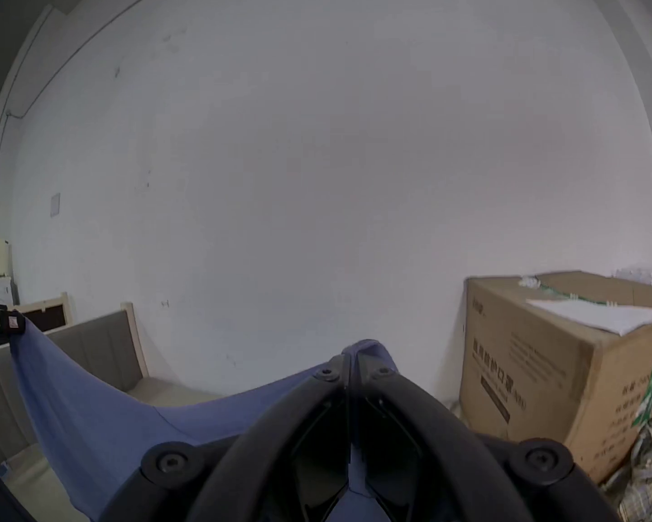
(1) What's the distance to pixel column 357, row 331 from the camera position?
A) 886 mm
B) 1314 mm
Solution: A
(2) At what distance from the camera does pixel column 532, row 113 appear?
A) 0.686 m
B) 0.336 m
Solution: A
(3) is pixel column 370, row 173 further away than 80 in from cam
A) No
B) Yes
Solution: A
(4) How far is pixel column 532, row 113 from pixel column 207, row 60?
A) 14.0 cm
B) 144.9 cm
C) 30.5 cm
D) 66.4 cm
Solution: B
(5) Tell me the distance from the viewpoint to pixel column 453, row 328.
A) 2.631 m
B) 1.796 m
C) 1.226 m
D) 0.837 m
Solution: D
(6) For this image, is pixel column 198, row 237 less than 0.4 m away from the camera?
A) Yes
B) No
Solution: B
